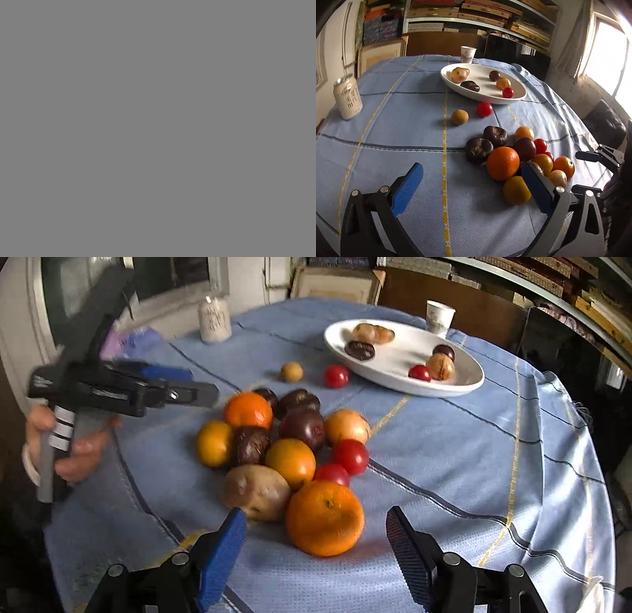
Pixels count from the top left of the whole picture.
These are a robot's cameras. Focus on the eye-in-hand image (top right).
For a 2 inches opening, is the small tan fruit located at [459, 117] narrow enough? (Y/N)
Y
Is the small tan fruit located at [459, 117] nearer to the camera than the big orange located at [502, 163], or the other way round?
the big orange
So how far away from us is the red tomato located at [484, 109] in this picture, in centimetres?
23.3 centimetres
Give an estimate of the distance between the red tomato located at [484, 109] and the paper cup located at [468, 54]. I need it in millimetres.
388 millimetres
